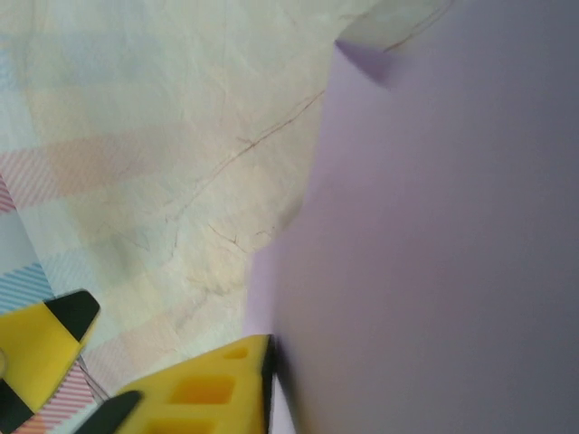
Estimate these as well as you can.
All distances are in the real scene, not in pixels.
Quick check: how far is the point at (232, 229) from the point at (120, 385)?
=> Around 358 millimeters.
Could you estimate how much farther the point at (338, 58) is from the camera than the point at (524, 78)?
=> The gap is 21 millimeters.
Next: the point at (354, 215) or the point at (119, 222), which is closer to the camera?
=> the point at (354, 215)
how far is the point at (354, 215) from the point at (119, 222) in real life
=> Looks like 167 millimeters.
